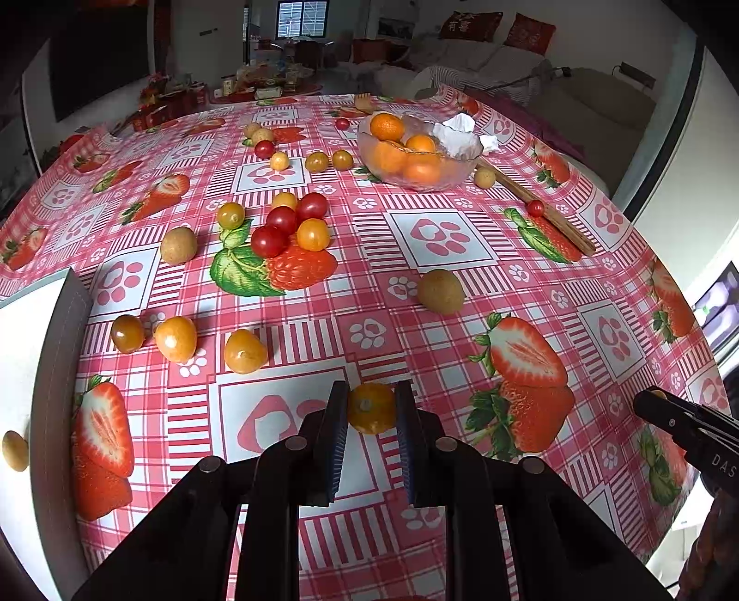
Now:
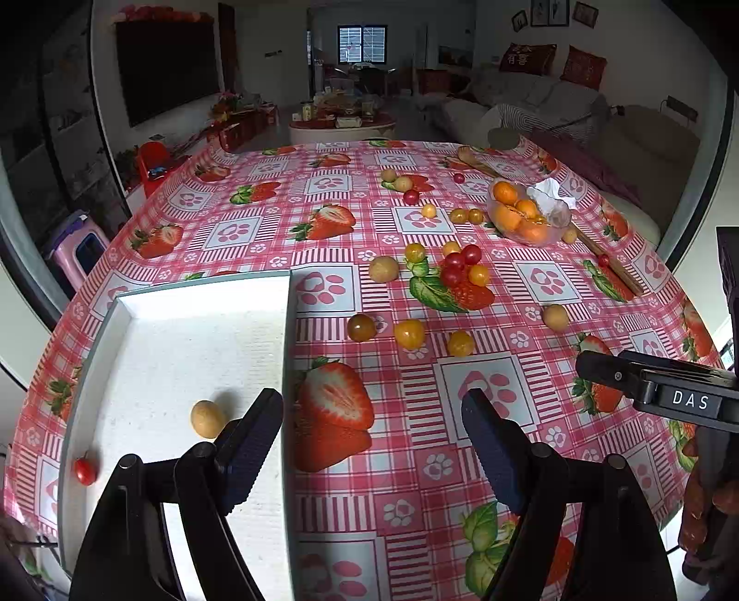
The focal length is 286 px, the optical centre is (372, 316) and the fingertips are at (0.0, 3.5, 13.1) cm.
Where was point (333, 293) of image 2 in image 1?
[127, 287]
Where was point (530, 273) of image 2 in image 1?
[411, 226]
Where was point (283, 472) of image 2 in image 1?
[43, 523]
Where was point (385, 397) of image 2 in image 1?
[146, 435]
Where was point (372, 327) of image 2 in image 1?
[140, 331]
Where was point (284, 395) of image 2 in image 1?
[37, 432]
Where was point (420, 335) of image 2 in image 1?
[184, 341]
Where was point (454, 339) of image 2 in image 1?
[232, 343]
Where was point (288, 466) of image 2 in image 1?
[63, 512]
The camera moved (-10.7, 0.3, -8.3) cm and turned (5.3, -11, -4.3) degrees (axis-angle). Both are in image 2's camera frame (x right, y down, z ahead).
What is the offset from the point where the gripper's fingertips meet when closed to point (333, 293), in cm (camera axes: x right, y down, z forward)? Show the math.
In image 1: (127, 287)
Lens distortion: too large to triangulate
Depth by eye ≈ 26.3 cm
Right of the camera = (x - centre x) · depth / focal length = (333 - 372) · 26.3 / 286 = -3.6 cm
Down from the camera = (y - centre y) · depth / focal length = (293 - 316) · 26.3 / 286 = -2.1 cm
From the fingertips = (right, down, depth) - fingertips = (-3.6, -2.1, 26.3) - (0.0, 3.5, 13.1) = (-3.6, -5.6, 13.2) cm
Is that point where the fingertips would close? no
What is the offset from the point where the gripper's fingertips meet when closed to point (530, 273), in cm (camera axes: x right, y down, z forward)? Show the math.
In image 1: (411, 226)
Lens distortion: too large to triangulate
Depth by eye ≈ 29.2 cm
Right of the camera ≈ 18.3 cm
Down from the camera ≈ -5.0 cm
From the fingertips = (right, down, depth) - fingertips = (18.3, -5.0, 29.2) - (0.0, 3.5, 13.1) = (18.3, -8.5, 16.1) cm
Is that point where the fingertips would close? no
